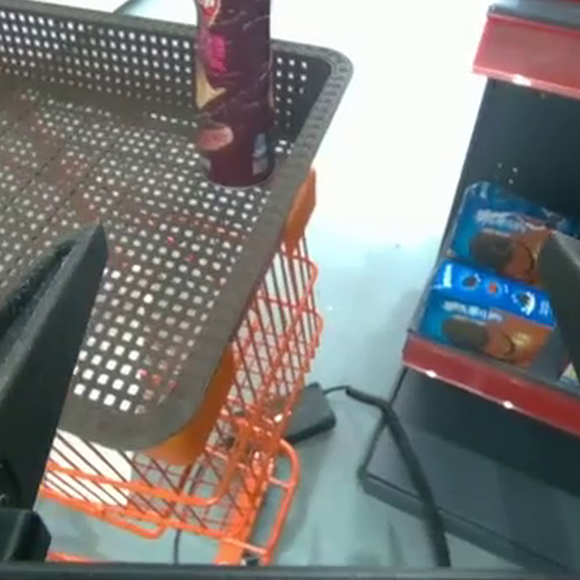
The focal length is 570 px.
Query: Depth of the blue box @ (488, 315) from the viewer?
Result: Around 26.6in.
